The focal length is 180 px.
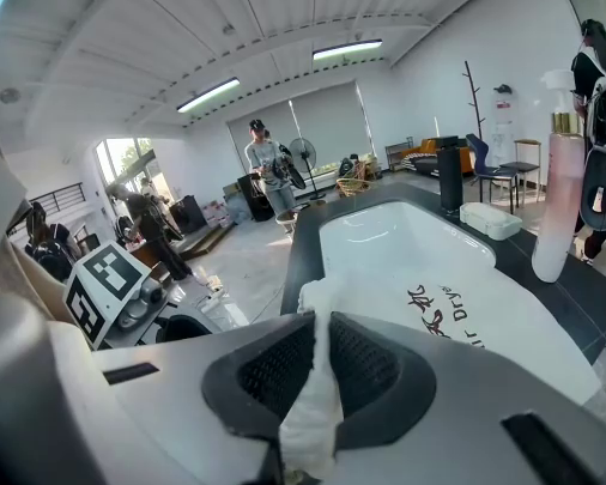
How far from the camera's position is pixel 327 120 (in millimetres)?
3887

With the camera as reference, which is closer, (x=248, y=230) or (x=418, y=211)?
(x=418, y=211)

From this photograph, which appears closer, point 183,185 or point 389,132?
point 389,132

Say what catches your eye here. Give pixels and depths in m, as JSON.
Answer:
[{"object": "dark faucet", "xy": [452, 175], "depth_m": 0.311}]

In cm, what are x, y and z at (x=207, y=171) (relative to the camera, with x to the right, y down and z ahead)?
(-259.0, -183.4, 441.3)

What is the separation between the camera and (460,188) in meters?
0.318

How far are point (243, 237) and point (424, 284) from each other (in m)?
3.493

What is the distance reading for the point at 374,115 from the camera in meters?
3.650

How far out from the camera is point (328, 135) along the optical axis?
13.292 ft

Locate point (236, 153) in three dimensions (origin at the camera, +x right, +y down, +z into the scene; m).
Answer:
(-1.756, -2.238, 4.253)

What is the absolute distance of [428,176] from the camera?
2880 mm

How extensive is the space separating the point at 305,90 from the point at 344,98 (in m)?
0.983

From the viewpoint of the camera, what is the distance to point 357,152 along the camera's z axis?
418.9 cm

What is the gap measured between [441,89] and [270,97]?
380.9 cm

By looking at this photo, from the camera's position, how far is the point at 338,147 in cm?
417.0

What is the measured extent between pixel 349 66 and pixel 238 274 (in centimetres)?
516.5

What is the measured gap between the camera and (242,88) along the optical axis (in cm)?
314.1

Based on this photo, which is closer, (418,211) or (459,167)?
(459,167)
